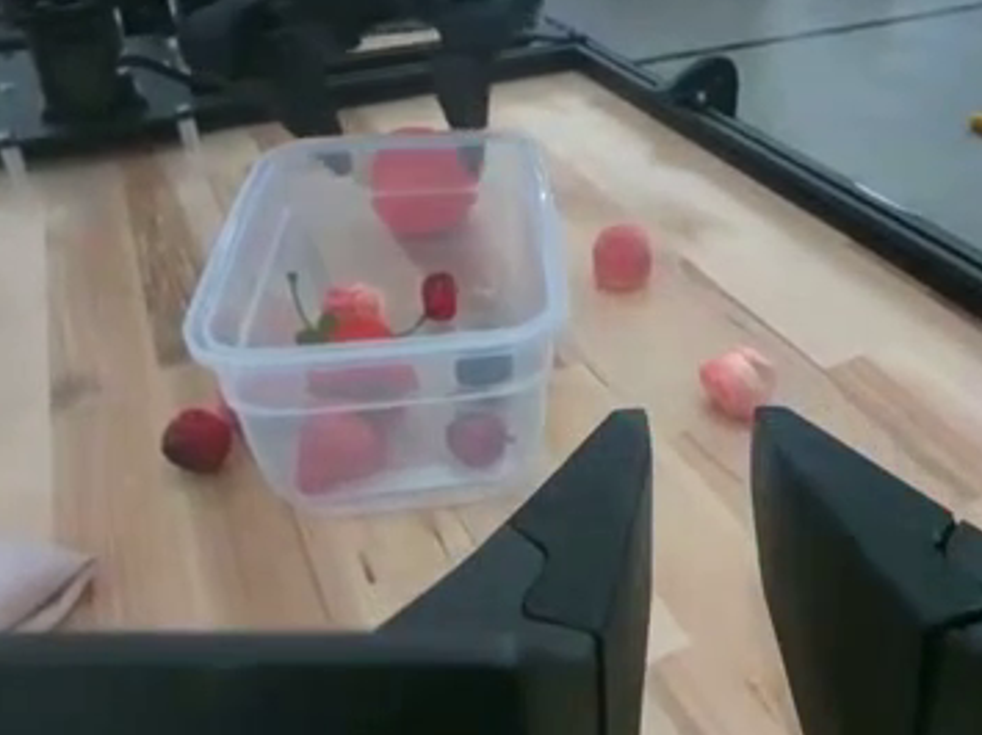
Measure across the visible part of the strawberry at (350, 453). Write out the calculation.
Actual size ≈ 2.8 cm
Edge pixels: (300, 453), (385, 453)
Size in the image = 385 − 300 = 85 px
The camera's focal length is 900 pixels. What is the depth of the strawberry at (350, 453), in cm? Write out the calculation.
Depth = focal length × actual size ÷ size in the image = 900 × 2.8 ÷ 85 = 29.6 cm
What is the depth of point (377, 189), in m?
0.419
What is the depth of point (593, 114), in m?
0.680
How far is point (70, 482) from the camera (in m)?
0.341
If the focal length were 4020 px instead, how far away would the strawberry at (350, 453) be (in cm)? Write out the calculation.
Depth = focal length × actual size ÷ size in the image = 4020 × 2.8 ÷ 85 = 132.4 cm
